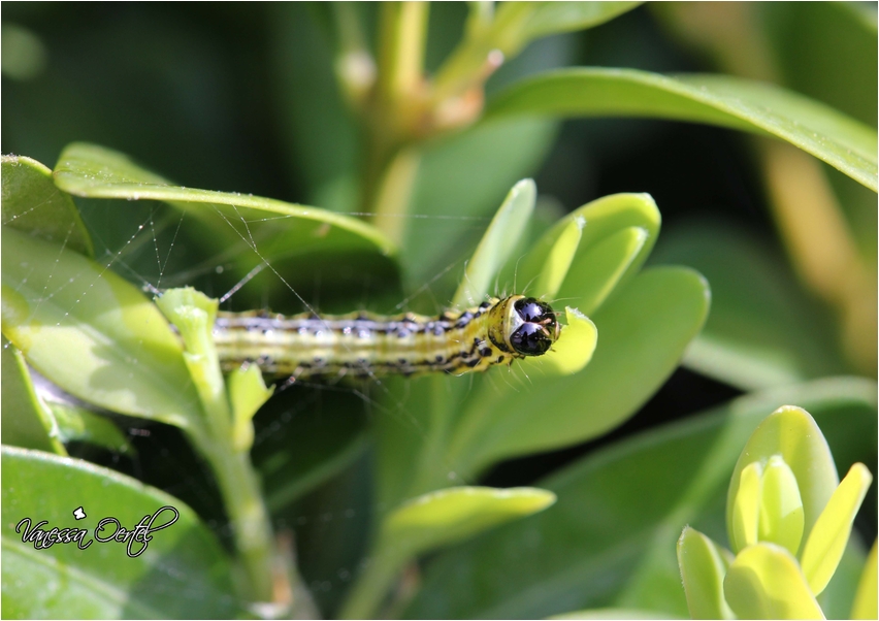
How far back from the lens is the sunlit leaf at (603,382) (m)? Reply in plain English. The camera is separated from the sunlit leaf at (603,382) by 0.055 m.
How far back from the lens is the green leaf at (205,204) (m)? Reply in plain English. The camera is separated from the green leaf at (205,204) by 0.054 m.
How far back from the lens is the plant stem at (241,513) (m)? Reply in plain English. The camera is separated from the plant stem at (241,513) by 0.053 m.
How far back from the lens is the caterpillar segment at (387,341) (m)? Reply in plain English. The camera is separated from the caterpillar segment at (387,341) by 0.061 m.
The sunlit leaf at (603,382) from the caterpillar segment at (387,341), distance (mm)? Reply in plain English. Measured point to point, the sunlit leaf at (603,382) and the caterpillar segment at (387,341) are 12 mm apart.
